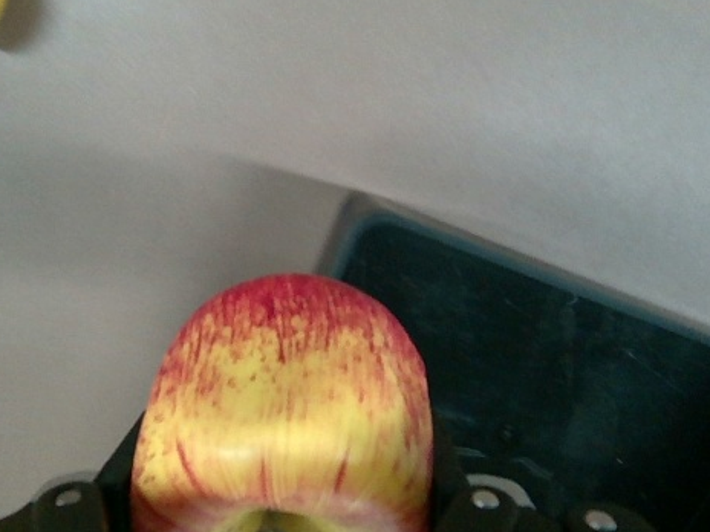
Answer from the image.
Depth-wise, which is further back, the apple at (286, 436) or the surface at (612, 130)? The surface at (612, 130).
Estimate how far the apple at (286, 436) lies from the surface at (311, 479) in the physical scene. 0.008 meters.
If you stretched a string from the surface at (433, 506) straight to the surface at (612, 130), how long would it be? 0.269 meters.
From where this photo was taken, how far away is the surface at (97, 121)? 0.303 meters.
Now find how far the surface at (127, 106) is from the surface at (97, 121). 0.019 meters.
